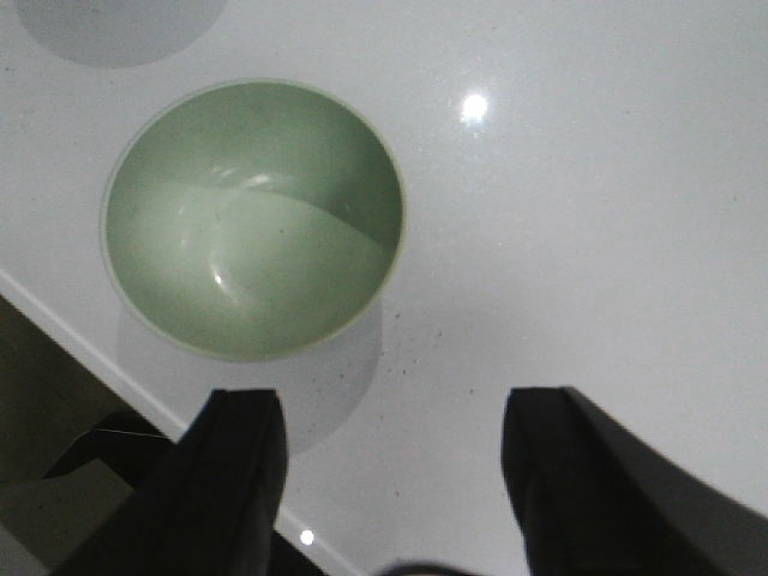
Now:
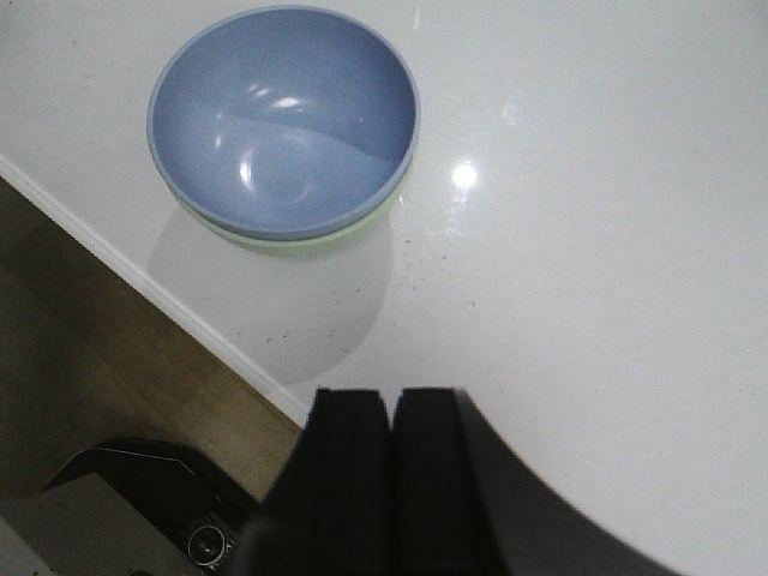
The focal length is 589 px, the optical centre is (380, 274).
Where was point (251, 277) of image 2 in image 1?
[225, 363]
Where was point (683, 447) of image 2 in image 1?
hidden
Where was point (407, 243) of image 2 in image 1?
[397, 318]
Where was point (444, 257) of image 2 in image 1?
[438, 335]
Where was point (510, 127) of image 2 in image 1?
[514, 175]
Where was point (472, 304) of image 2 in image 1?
[468, 390]
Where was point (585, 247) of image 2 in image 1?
[595, 321]
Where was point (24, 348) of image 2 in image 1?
[21, 327]
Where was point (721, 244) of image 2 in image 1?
[747, 314]
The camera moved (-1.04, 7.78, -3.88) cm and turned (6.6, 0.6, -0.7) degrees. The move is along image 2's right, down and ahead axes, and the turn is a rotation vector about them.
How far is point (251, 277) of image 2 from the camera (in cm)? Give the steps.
Same point in image 1: (225, 363)
Lens distortion: small
With the camera's turn undone = (225, 363) rotated by (-6.6, -0.6, 0.7) degrees = (213, 432)
Shift in y = 432 - 277 = 155 px
Pixels from centre = 432 - 274 = 158 px
Depth = (focal length · move down - pixels from centre · move ahead) / shift = (589 · 7.78 - 158 · (-3.88)) / 155 = (4582.42 - (-613.04)) / 155 = 5195.46 / 155 = 33.5 cm
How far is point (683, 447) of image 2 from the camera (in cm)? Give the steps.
Same point in image 1: hidden, so can't triangulate
Depth ≈ 30.6 cm
